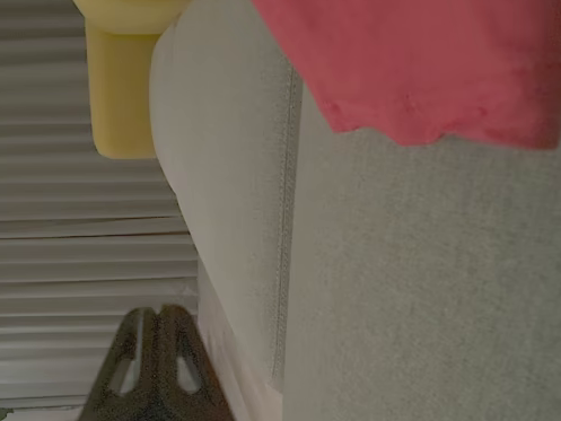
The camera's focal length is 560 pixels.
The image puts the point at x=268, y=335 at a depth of 65.1 cm.
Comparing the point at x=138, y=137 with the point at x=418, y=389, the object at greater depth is the point at x=138, y=137.
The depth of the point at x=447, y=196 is 21.3 cm.
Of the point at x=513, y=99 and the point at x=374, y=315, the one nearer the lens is the point at x=513, y=99.
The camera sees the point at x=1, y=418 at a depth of 302.1 cm.
